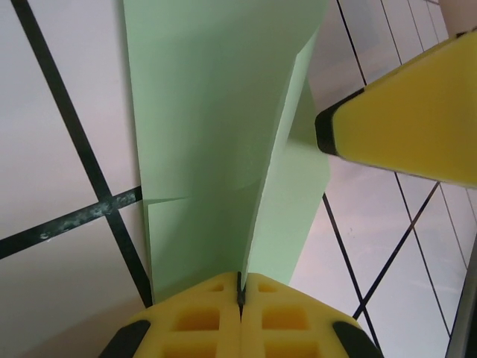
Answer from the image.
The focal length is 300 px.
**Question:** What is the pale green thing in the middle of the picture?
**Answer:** A folded sheet of paper

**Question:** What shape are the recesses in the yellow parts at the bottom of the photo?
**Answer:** They are roughly rectangular.

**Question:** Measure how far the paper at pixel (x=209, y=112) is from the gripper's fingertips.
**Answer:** 6.2cm

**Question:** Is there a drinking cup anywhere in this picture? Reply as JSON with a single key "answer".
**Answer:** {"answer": "no"}

